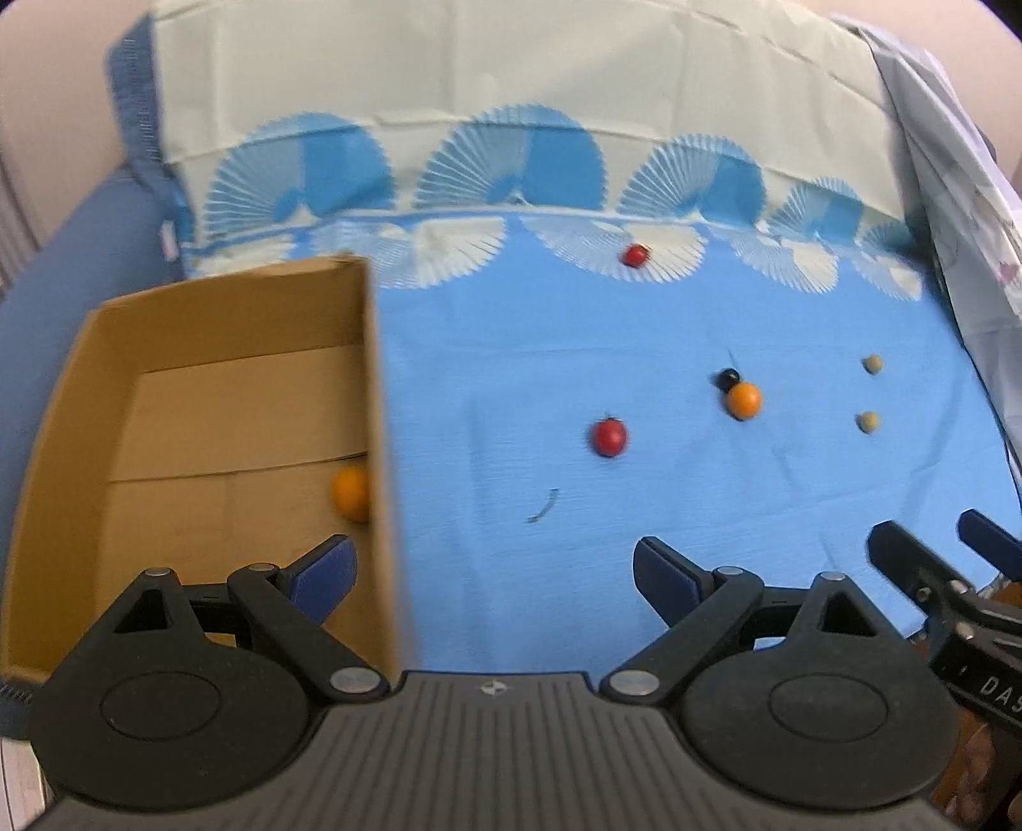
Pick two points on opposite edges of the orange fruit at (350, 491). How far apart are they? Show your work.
Physical size ≈ 4.1 cm
Edges: (349, 465), (353, 521)
Size in the image = sqrt((353 - 349)^2 + (521 - 465)^2) = 56 px
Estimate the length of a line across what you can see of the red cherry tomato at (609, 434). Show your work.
Physical size ≈ 3.6 cm
Edges: (609, 417), (609, 457)
Size in the image = 457 - 417 = 40 px
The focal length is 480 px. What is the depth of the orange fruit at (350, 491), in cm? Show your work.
Depth = focal length * physical size / size in the image = 480 * 4.1 / 56 = 35.1 cm
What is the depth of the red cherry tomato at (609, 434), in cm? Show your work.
Depth = focal length * physical size / size in the image = 480 * 3.6 / 40 = 43.2 cm
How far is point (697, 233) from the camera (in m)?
0.648
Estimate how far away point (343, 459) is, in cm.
37.4
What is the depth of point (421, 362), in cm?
47.7
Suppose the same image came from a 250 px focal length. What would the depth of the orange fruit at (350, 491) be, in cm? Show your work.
Depth = focal length * physical size / size in the image = 250 * 4.1 / 56 = 18.3 cm
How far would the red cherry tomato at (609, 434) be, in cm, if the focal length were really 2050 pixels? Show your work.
Depth = focal length * physical size / size in the image = 2050 * 3.6 / 40 = 184.5 cm
